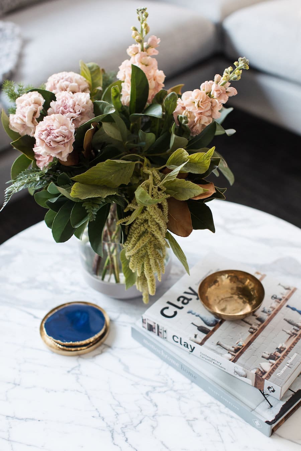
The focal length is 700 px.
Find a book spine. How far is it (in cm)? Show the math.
Pixel: (200, 351)
Edge pixels: (142, 319), (280, 396)
Apparent size = sqrt((280 - 142)^2 + (396 - 319)^2) = 158 px
True size: about 22.3 cm
Depth = focal length * true size / apparent size = 700 * 22.3 / 158 = 98.8 cm
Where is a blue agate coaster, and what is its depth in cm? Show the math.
Pixel: (75, 327)
Edge pixels: (40, 333), (109, 321)
Apparent size = sqrt((109 - 40)^2 + (333 - 321)^2) = 70 px
True size: about 10.6 cm
Depth = focal length * true size / apparent size = 700 * 10.6 / 70 = 106.0 cm
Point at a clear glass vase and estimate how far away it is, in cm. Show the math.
Pixel: (109, 263)
Edge pixels: (87, 228), (126, 298)
Apparent size = sqrt((126 - 87)^2 + (298 - 228)^2) = 80 px
True size: about 12.8 cm
Depth = focal length * true size / apparent size = 700 * 12.8 / 80 = 112.0 cm
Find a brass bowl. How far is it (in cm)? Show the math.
Pixel: (231, 294)
Edge pixels: (198, 292), (264, 296)
Apparent size = sqrt((264 - 198)^2 + (296 - 292)^2) = 66 px
True size: about 9.9 cm
Depth = focal length * true size / apparent size = 700 * 9.9 / 66 = 105.0 cm
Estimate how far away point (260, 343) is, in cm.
98.2
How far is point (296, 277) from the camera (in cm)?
114.5
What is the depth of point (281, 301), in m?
1.049
